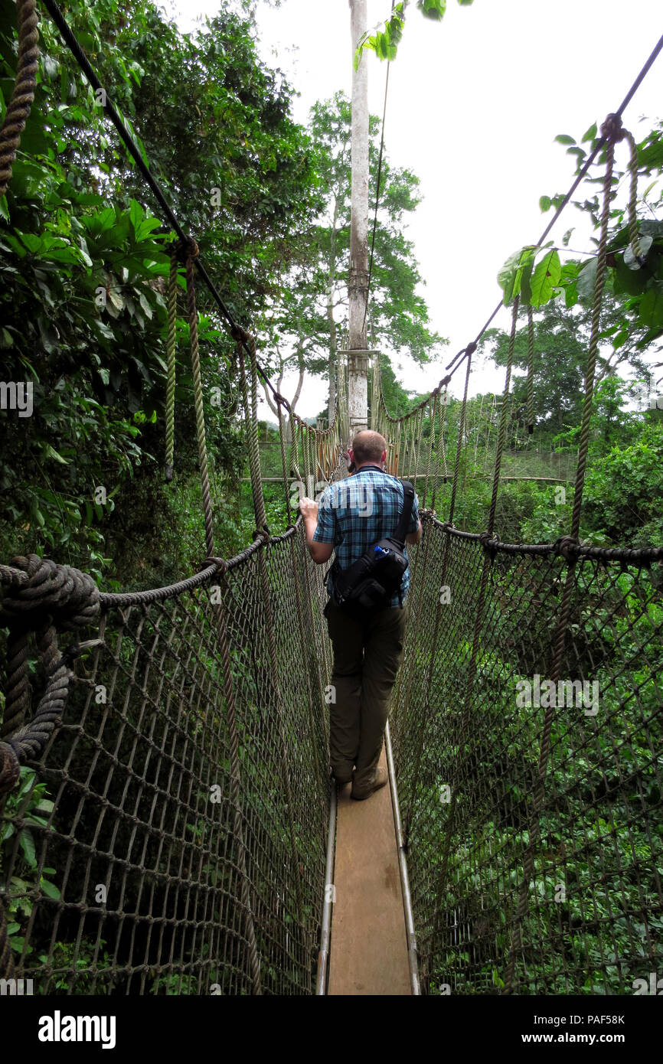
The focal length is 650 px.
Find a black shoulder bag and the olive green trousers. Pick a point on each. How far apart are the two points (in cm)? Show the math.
Black shoulder bag: at (374, 569), depth ~ 298.4 cm
Olive green trousers: at (360, 687), depth ~ 339.4 cm
Difference across the image ~ 64.0 cm
Depth difference = 339.4 - 298.4 = 41.0 cm
Total distance = sqrt(difference across the image**2 + depth difference**2) = sqrt(64.0**2 + 41.0**2) = 76.0 cm
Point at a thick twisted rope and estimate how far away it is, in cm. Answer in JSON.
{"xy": [599, 284], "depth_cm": 156.8}
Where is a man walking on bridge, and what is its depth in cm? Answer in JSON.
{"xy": [373, 634], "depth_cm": 325.7}
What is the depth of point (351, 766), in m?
3.423
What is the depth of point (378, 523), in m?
3.120
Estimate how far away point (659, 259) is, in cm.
165.5
